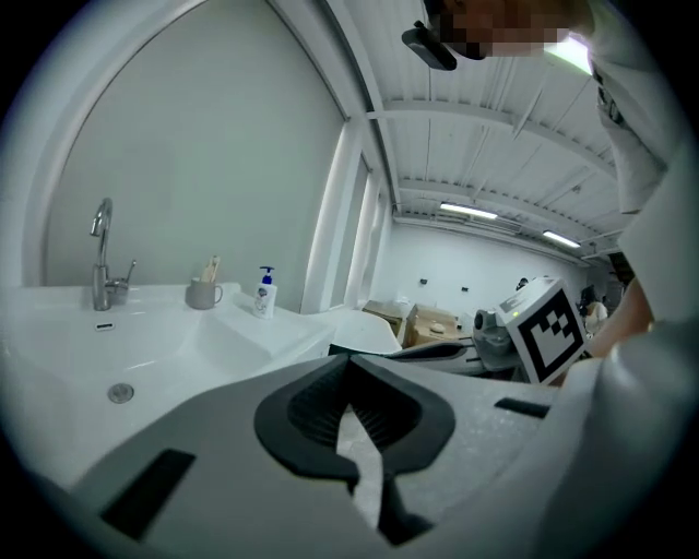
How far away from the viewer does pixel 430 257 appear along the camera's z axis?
399.7 cm

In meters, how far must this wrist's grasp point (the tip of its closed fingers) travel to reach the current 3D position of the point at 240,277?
0.930

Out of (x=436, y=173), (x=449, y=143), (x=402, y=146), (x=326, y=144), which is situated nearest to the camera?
(x=326, y=144)

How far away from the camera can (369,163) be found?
2.167m

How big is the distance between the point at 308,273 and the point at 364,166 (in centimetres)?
184.1

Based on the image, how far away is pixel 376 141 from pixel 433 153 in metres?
0.919

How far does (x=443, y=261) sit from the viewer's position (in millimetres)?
3889

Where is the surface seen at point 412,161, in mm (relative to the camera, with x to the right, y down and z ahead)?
(1092, -1924, 2295)

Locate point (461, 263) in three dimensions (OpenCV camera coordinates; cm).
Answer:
(296.2, -31.3, 371.8)

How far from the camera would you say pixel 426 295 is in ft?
13.296

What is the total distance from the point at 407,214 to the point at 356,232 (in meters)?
2.422

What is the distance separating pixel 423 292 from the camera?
160.43 inches

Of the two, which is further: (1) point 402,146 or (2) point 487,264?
(2) point 487,264

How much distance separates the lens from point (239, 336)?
36.5 cm

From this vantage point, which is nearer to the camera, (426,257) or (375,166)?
(375,166)

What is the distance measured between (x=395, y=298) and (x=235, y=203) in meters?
4.207

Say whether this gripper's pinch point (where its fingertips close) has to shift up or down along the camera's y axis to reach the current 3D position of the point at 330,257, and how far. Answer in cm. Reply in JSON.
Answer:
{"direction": "up", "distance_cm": 22.2}

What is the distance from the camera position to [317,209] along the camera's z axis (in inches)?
54.74

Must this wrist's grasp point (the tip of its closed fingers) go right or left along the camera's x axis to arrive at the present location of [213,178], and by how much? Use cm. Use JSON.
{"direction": "left", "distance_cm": 59.4}

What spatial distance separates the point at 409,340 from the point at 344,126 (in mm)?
2657

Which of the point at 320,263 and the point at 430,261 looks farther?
the point at 430,261

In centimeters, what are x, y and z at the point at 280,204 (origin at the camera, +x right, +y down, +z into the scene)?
(-43.1, -46.0, 96.4)

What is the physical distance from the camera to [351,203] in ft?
6.723

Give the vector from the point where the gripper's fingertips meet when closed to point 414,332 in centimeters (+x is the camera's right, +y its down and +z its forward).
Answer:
(81.2, 63.8, 173.2)

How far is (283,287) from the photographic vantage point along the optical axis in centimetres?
120.0

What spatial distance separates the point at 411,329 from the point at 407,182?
2.720 metres

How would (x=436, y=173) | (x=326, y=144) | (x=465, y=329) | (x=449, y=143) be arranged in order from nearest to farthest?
(x=326, y=144) < (x=449, y=143) < (x=436, y=173) < (x=465, y=329)
